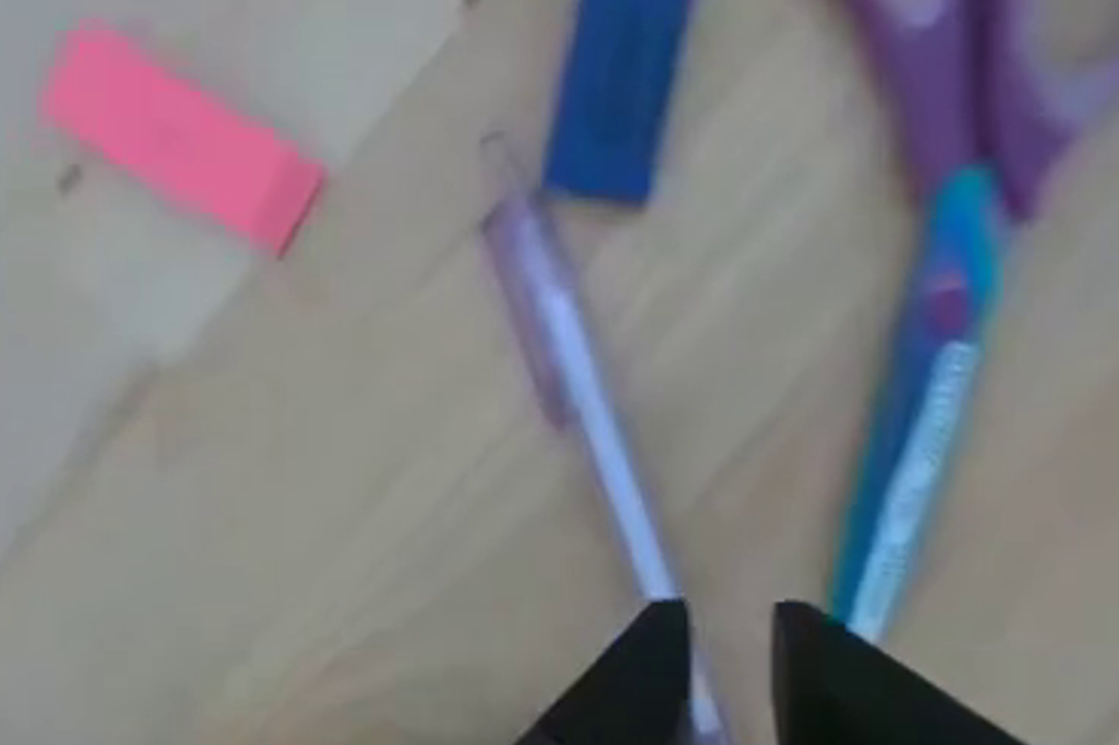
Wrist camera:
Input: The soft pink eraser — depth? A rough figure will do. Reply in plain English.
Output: Around 181 millimeters.
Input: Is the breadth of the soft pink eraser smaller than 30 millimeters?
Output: yes
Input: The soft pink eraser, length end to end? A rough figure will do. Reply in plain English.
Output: Around 51 millimeters, longest side.
